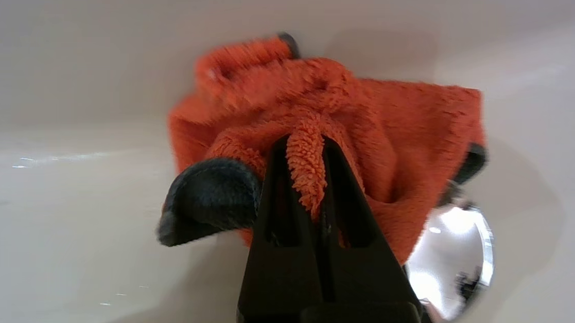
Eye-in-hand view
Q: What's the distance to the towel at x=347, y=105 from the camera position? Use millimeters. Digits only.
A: 122
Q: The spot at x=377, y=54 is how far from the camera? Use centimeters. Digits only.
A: 16.2
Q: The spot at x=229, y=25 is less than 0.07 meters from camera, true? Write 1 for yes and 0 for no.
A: 0
